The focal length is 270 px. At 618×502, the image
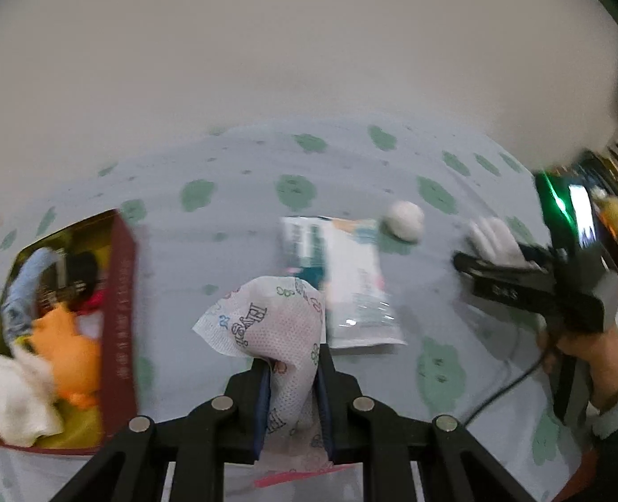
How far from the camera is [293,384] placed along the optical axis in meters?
0.092

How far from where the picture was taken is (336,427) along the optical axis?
0.213ft

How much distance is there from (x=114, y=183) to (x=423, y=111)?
1.862ft

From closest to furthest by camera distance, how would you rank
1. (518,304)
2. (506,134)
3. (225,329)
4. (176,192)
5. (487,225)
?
(225,329)
(518,304)
(487,225)
(176,192)
(506,134)

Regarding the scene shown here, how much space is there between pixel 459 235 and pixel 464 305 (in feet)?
0.313

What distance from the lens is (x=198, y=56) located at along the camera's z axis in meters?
0.305

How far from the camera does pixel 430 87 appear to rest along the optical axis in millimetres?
422

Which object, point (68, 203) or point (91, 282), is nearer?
point (91, 282)

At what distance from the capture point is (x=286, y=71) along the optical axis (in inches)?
14.31

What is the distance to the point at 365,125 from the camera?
0.436m

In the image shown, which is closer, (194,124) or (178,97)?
(178,97)

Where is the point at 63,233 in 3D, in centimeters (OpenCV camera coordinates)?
(-27.0, -2.7, 21.3)

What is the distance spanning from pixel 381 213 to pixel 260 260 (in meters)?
0.144

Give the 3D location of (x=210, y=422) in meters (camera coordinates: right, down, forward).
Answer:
(-0.026, 0.046, 0.061)

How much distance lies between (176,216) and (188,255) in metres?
0.068

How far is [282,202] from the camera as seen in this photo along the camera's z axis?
30.4 centimetres

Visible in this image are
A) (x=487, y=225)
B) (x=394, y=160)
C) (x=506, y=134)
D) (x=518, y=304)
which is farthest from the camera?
(x=506, y=134)

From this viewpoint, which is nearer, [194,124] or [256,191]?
[256,191]

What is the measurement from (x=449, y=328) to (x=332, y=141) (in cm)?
30.9

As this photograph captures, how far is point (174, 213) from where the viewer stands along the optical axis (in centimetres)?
29.5

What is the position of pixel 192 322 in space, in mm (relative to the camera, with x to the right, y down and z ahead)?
(-97, 58, 207)

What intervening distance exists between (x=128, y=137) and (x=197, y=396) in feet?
1.363

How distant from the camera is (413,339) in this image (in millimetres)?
202
